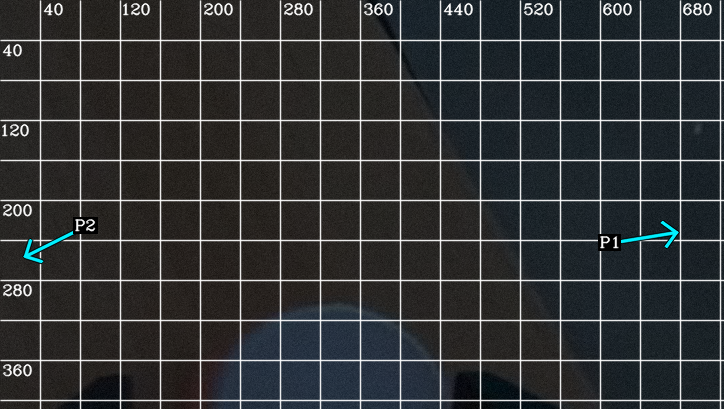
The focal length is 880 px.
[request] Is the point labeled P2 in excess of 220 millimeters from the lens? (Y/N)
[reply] N
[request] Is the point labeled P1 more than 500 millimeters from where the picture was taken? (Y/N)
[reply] Y
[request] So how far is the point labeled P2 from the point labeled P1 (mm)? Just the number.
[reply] 1269
